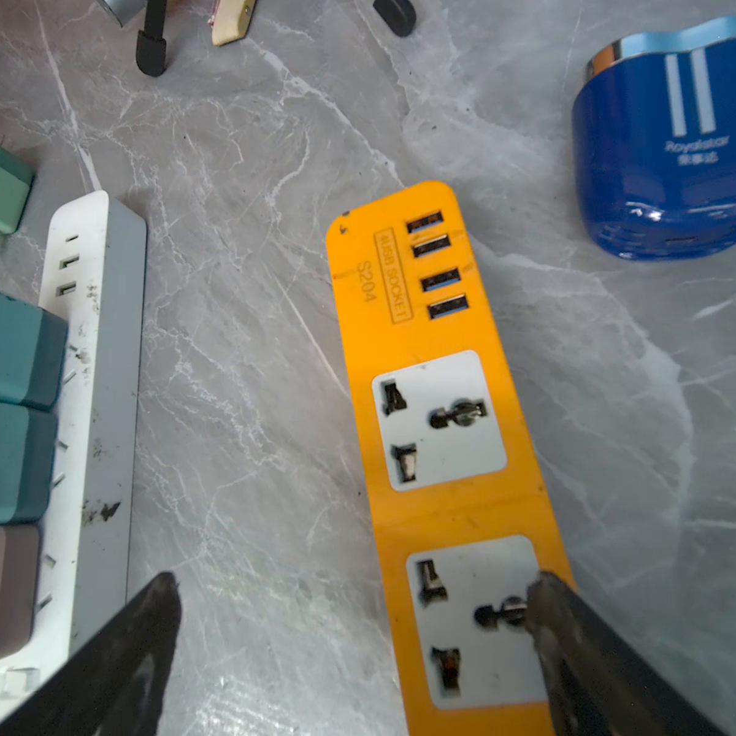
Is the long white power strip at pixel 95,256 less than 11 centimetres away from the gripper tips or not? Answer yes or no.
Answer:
no
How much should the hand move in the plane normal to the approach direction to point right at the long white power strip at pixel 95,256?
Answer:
12.5 centimetres left; 4.1 centimetres up
